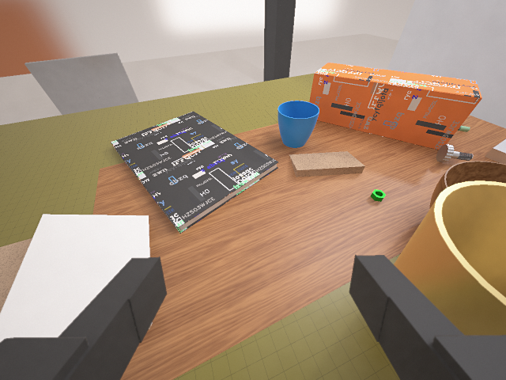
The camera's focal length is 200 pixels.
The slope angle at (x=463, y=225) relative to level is 82 degrees.
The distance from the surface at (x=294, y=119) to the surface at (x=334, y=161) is 80 mm.
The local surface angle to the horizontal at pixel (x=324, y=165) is 12 degrees.
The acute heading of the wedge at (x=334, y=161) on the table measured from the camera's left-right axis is 3 degrees.
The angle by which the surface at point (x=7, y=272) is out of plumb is 90 degrees.
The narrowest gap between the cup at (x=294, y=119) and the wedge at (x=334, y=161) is 16 mm.
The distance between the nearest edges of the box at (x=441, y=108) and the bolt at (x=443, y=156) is 15 mm.
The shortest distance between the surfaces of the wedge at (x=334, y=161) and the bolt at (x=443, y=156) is 111 mm.
